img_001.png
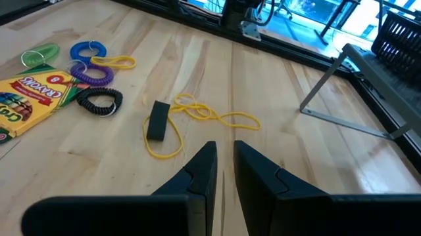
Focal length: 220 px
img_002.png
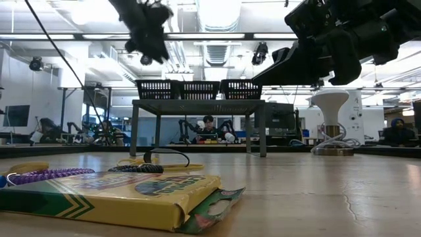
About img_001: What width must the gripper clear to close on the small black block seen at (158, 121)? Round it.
roughly 2 centimetres
